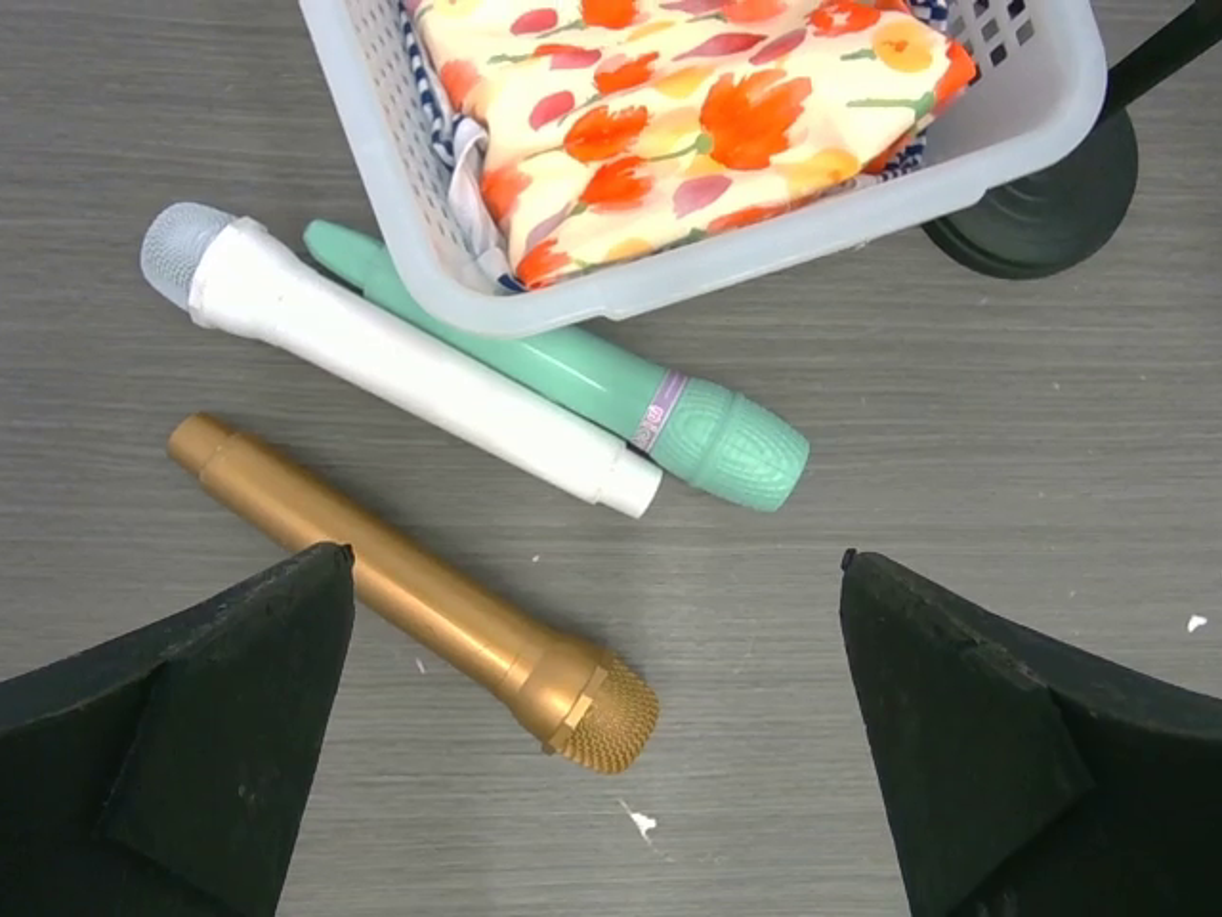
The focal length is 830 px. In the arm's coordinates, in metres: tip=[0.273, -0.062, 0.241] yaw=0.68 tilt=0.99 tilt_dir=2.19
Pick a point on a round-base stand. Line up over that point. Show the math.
Round-base stand: at (1045, 220)
Spot straight below the gripper: (561, 560)
Offset right in the image ~ 0.224 m
Offset up in the image ~ 0.157 m
Image right, in the arm's axes = (cos(yaw), sin(yaw)) = (cos(0.68), sin(0.68)) = (0.778, 0.629)
Image up, in the arm's axes = (-sin(yaw), cos(yaw)) = (-0.629, 0.778)
Move = offset right * image right + offset up * image up = 0.224 * (0.778, 0.629) + 0.157 * (-0.629, 0.778) = (0.076, 0.263) m
Target = tip + move = (0.273, -0.062) + (0.076, 0.263) = (0.349, 0.201) m
Distance to move = sqrt(0.076**2 + 0.263**2) = 0.274 m
Lined up before moving (within 0.02 m)? 0.274 >= 0.02, so no
